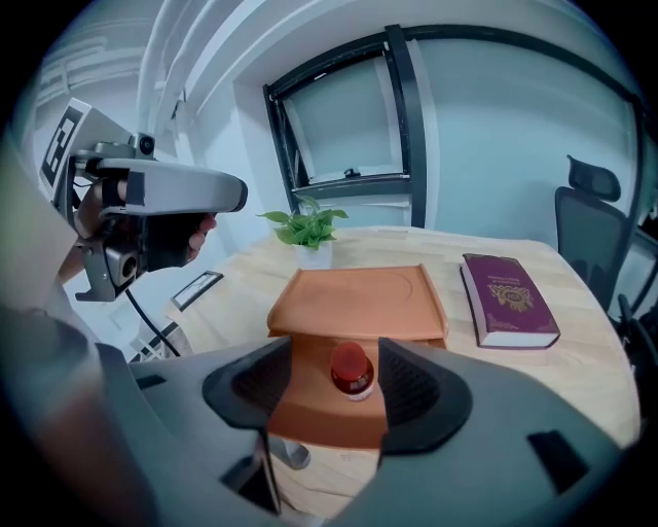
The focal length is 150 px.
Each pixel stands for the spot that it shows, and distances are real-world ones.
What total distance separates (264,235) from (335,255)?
818 millimetres

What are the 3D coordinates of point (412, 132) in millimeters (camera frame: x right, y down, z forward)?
(390, -621, 560)

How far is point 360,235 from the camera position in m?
0.622

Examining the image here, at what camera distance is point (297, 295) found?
264 millimetres

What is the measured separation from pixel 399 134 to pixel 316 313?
3.533ft

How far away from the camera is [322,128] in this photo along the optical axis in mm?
925

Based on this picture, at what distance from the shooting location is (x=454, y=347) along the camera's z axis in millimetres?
189

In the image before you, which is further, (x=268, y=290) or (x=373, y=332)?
(x=268, y=290)

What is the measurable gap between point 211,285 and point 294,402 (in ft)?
1.674

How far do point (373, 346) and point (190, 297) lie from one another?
1.904ft

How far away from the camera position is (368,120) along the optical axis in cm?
77.1

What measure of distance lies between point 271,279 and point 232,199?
396 millimetres

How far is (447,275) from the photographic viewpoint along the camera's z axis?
1.068ft

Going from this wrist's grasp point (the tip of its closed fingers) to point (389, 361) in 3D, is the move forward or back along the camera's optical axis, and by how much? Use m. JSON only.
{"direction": "back", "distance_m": 0.025}

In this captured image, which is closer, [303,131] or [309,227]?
[309,227]

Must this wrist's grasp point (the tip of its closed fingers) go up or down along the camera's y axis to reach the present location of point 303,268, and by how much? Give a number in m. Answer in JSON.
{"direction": "up", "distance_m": 0.037}

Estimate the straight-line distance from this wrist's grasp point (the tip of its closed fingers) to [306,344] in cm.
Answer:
16.2

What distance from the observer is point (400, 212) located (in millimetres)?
893

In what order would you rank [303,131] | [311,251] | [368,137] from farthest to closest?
1. [303,131]
2. [368,137]
3. [311,251]

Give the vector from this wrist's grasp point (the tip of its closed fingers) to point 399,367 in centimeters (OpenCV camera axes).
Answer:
(4.4, 0.4, -3.6)

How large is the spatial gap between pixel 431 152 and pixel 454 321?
852 millimetres

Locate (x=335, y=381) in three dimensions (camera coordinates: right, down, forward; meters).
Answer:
(0.005, 0.118, 0.132)

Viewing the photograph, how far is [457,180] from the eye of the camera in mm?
642

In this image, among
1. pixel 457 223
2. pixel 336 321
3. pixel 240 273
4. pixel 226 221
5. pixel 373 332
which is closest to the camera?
pixel 373 332

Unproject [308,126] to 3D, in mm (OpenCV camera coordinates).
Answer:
(-167, -1038, 951)

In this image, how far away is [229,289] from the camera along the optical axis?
1.457 ft

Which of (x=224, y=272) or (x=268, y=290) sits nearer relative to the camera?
(x=268, y=290)
